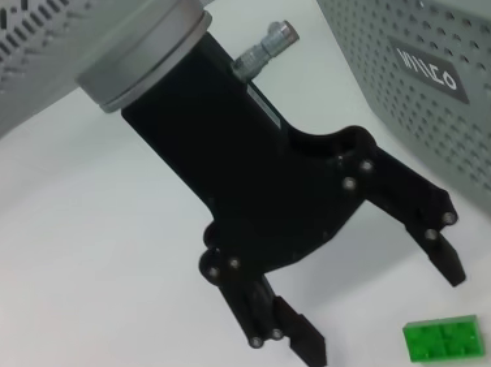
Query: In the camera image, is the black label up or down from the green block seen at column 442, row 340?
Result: up
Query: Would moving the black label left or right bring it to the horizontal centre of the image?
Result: left
